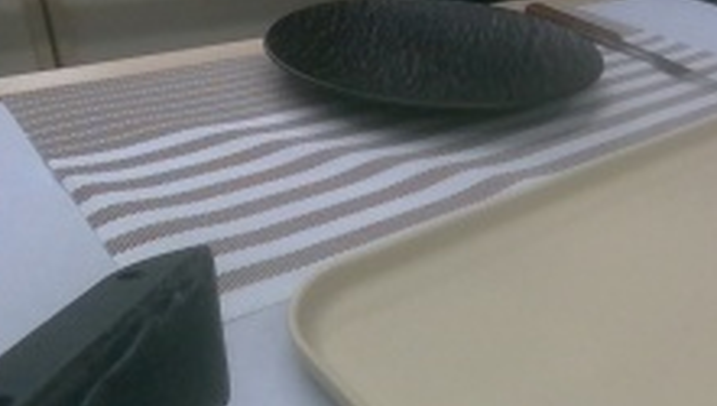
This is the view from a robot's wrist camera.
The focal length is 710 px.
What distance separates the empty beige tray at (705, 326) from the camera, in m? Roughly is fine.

0.24 metres

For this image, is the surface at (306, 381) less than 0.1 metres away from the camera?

no

